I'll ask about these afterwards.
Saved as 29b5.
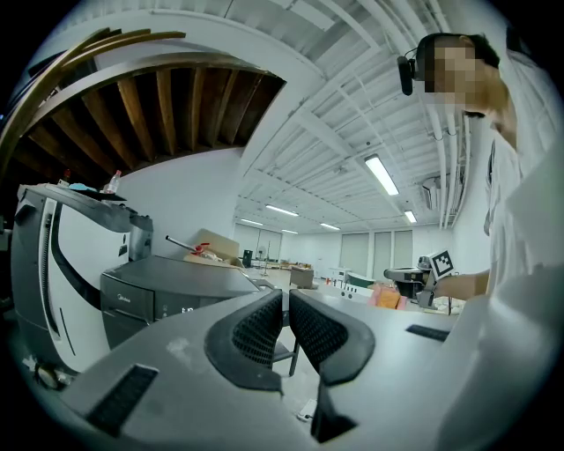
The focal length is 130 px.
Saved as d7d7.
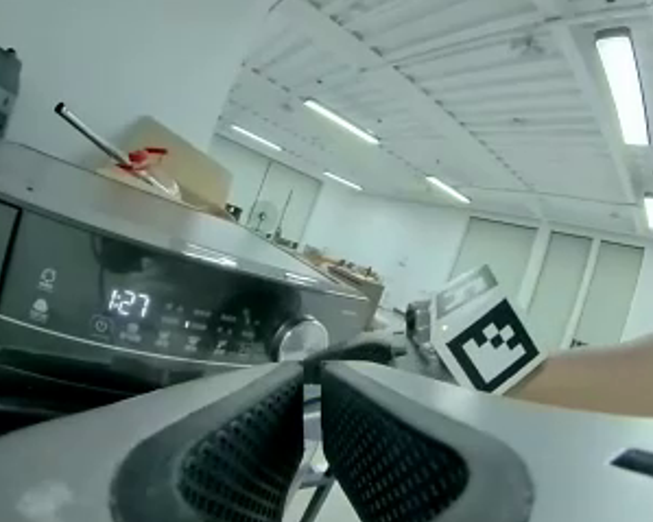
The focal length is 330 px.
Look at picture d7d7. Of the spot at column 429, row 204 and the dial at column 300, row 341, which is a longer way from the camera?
The spot at column 429, row 204 is farther.
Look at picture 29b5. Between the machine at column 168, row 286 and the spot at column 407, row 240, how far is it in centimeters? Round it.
Somewhere around 570 cm.
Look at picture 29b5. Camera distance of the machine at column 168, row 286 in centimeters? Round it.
I'd say 31 cm.
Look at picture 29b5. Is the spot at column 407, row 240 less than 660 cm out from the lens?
Yep
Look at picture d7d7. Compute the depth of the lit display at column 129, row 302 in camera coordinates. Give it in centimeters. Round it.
Somewhere near 25 cm.
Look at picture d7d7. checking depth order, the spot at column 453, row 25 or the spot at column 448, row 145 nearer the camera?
The spot at column 453, row 25 is closest.
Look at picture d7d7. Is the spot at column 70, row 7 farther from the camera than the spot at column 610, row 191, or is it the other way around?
The spot at column 610, row 191 sits farther back.
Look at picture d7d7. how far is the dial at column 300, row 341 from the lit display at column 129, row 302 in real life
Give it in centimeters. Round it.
Approximately 17 cm.
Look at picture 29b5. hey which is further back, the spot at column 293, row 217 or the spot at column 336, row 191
The spot at column 293, row 217, I'd say.
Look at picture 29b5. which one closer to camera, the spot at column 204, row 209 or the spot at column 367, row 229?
The spot at column 204, row 209 is closest.
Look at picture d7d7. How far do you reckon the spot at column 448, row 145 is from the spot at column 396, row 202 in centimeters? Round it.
Looks like 149 cm.
